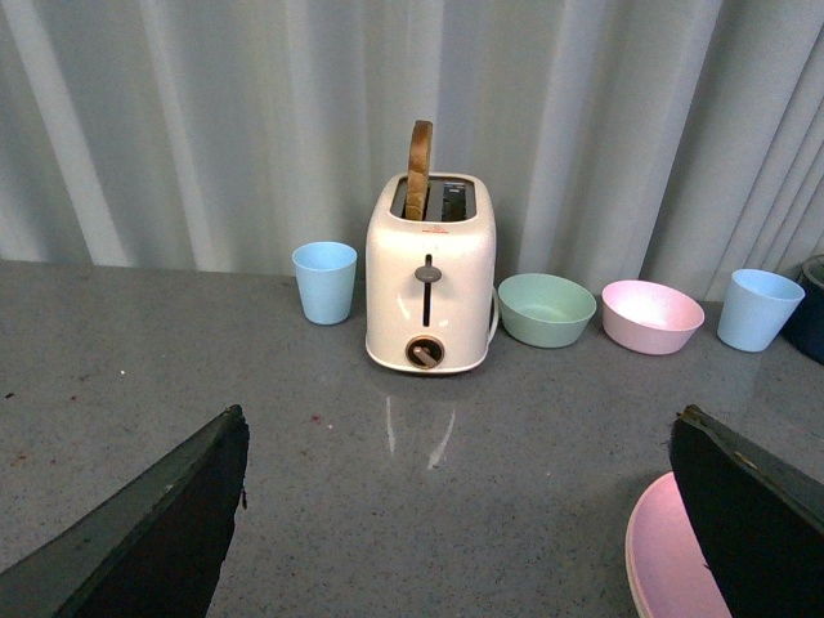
Looking through the camera, the toaster is about 46.8 cm away.
